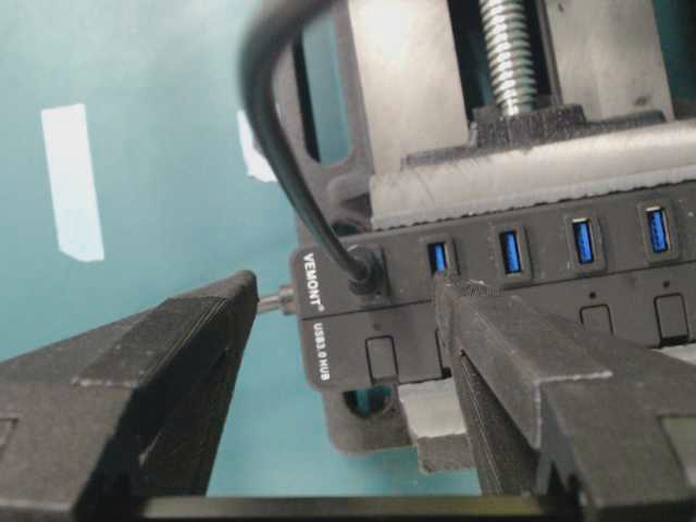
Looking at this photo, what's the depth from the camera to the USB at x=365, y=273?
18.2 centimetres.
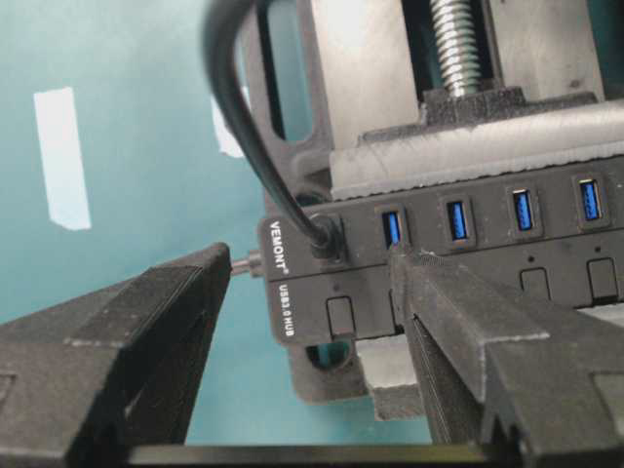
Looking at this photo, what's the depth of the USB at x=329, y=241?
18.6 centimetres.
